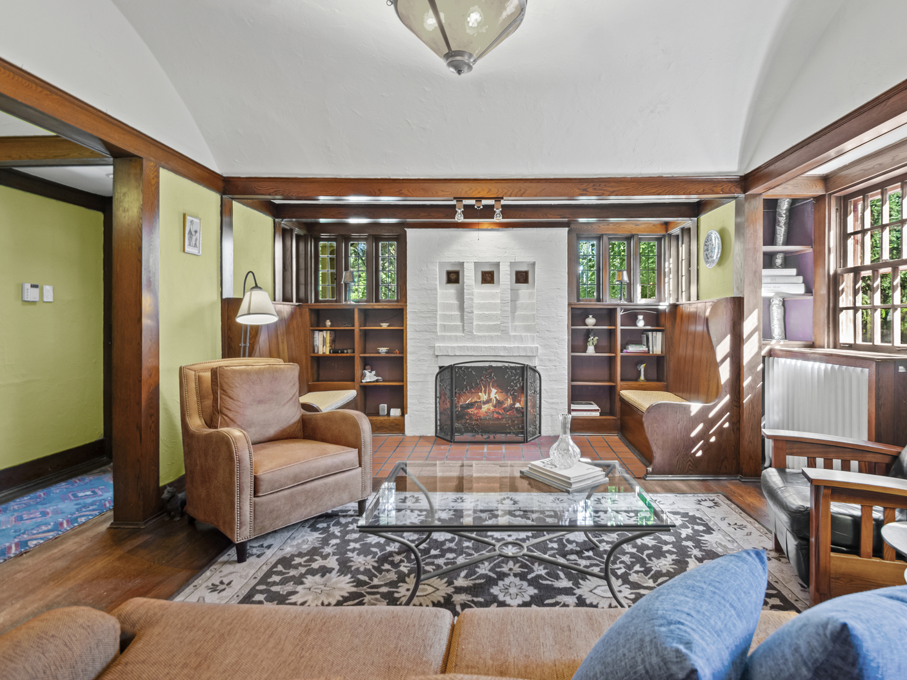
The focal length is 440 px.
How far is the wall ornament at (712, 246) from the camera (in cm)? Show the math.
Endpoints: (711, 229), (711, 268)
Physical size ≈ 33.1 cm
Apparent size = 268 − 229 = 39 px
Depth = focal length × physical size / apparent size = 440 × 33.1 / 39 = 373.4 cm
